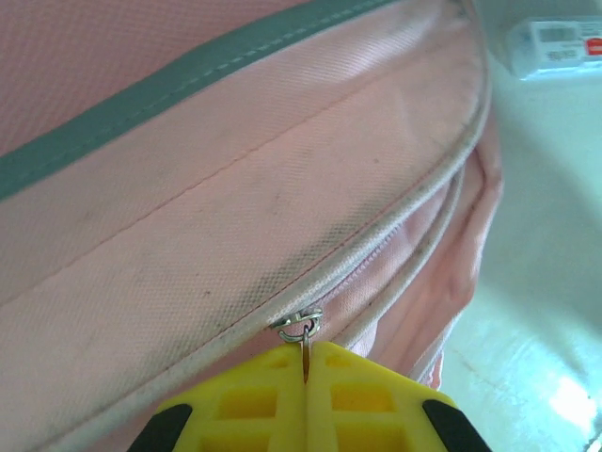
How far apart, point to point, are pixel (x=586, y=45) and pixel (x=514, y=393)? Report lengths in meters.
0.266 m

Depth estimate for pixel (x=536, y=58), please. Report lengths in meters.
0.266 m

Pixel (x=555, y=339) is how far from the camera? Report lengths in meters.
0.275 m

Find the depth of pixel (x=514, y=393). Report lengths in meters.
0.260 m

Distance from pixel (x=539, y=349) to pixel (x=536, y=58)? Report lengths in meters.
0.213 m

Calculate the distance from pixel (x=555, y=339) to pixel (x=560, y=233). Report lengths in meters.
0.081 m

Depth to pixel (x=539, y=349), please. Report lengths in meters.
0.270 m

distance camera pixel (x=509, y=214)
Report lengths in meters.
0.269 m

